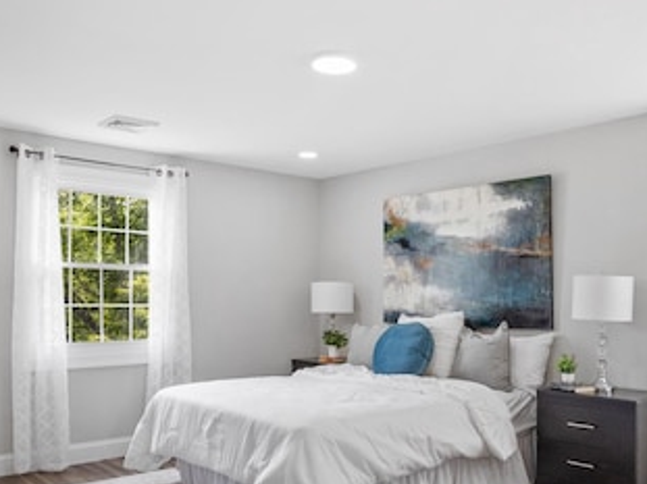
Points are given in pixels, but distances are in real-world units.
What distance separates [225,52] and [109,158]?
2.39 meters

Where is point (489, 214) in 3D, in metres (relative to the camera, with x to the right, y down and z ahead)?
(1.27, -0.19, 5.10)

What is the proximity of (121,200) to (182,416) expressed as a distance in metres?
2.25

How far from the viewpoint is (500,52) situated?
11.0 ft

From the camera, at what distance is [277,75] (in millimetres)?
3732

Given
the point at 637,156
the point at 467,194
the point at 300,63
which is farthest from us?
the point at 467,194

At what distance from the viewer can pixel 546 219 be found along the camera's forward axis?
15.5ft

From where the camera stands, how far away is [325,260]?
6647 mm

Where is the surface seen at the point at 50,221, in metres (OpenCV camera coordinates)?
(-1.96, -0.13, 5.01)

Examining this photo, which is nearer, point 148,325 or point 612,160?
point 612,160

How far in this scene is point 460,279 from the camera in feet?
17.2

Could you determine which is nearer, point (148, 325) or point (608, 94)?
point (608, 94)

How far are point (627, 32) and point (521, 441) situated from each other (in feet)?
8.32

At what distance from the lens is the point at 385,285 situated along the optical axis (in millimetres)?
5850

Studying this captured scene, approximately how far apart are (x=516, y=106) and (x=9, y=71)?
2883mm

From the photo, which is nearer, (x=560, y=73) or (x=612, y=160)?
(x=560, y=73)

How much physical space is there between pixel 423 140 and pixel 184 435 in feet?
9.04

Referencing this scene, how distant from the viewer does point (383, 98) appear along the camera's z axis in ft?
13.5

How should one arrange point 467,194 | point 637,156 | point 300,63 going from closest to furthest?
point 300,63, point 637,156, point 467,194

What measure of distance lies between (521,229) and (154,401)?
2.83 meters

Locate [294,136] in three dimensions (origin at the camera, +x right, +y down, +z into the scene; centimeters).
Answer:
(-20, -75, 503)

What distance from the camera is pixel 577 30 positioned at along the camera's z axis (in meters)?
3.05

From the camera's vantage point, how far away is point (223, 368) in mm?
5942
